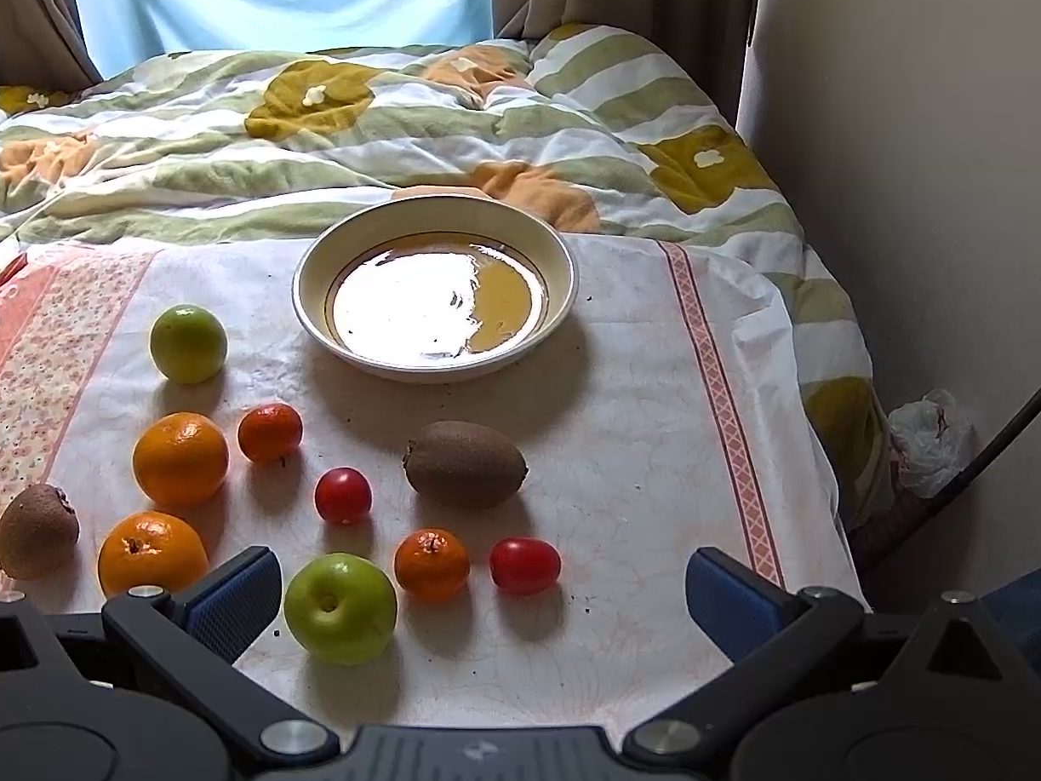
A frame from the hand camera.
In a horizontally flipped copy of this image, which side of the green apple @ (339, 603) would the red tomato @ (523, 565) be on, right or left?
left
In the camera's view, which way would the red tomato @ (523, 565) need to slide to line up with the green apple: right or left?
left
